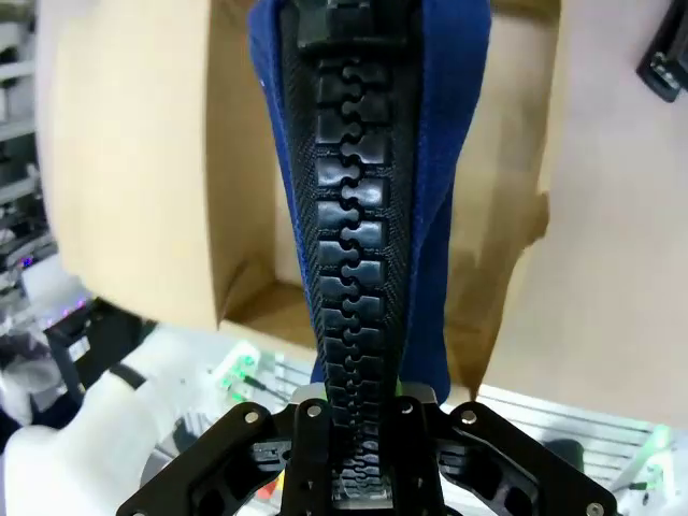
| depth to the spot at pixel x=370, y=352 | 83 mm |
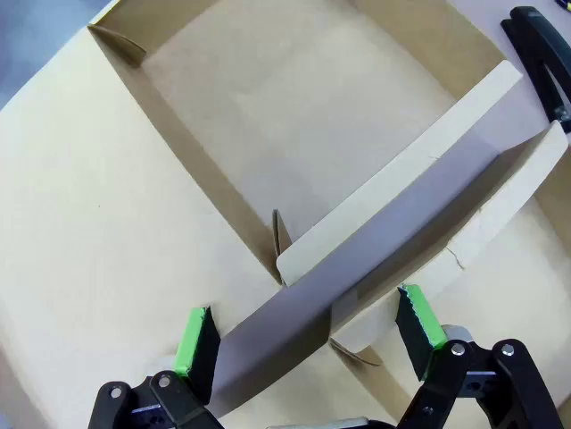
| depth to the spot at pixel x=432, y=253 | 152 mm |
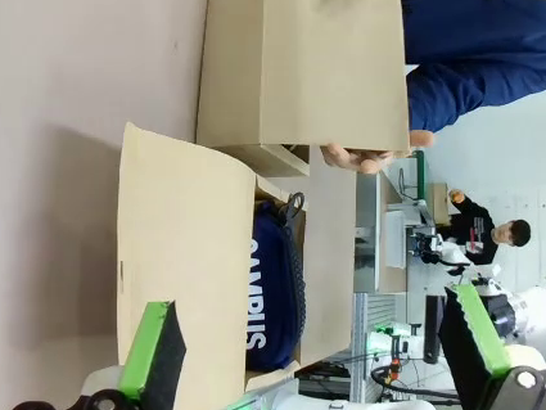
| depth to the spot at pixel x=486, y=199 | 3610 mm |
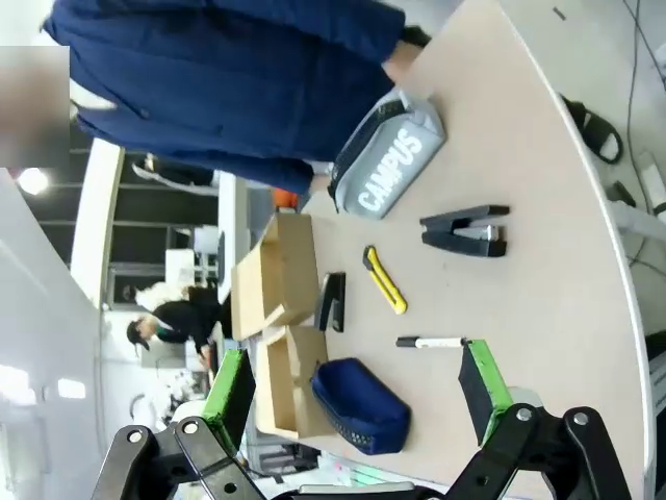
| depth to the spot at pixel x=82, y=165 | 5485 mm |
